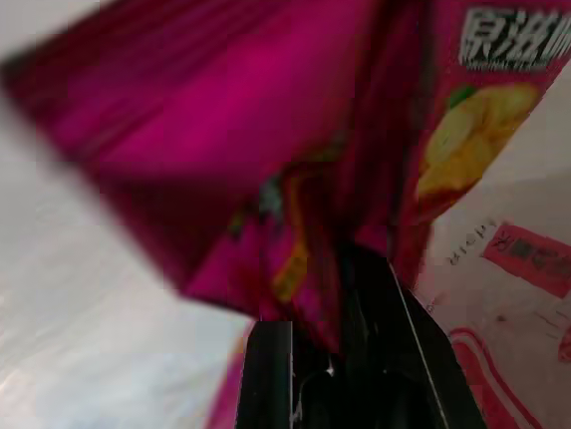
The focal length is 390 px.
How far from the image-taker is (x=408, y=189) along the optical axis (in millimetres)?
84

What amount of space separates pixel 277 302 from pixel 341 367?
0.02 meters

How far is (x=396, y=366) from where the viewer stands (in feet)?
0.19

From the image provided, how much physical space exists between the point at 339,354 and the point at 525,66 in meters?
0.07

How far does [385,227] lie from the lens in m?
0.09

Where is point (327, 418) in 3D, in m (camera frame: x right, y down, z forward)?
(0.006, 0.031, 0.060)

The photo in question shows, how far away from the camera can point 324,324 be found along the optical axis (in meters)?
0.07

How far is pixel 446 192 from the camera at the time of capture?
0.335ft

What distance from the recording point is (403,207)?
3.35 inches

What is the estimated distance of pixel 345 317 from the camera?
6.7cm

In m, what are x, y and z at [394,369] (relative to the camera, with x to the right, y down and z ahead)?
(0.016, 0.023, 0.058)

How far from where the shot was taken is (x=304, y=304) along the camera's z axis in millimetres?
70

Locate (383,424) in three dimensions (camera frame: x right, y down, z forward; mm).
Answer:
(15, 32, 59)

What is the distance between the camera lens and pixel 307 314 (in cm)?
6.9
